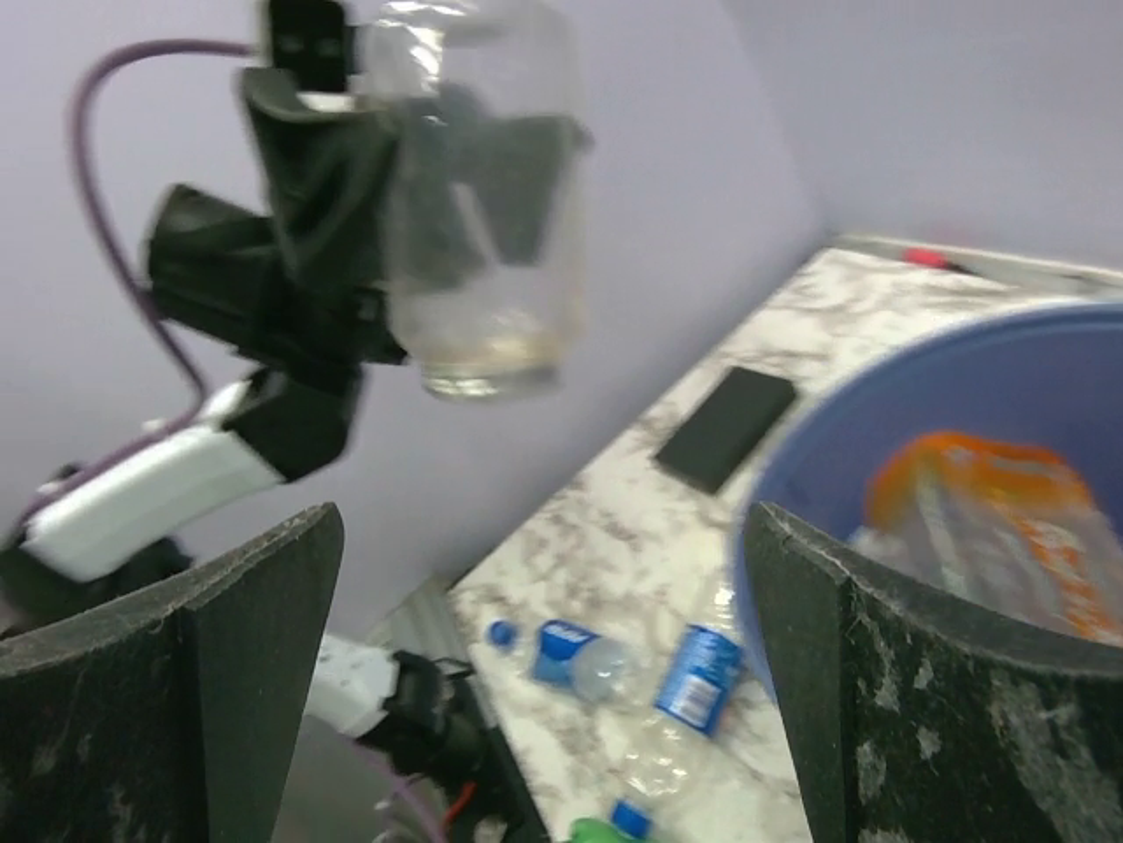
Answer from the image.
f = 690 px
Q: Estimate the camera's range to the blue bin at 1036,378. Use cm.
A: 34.4 centimeters
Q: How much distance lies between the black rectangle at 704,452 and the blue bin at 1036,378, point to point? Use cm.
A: 44.4 centimeters
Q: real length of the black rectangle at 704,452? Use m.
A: 0.159 meters
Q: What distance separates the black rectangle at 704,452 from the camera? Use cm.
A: 77.7 centimeters
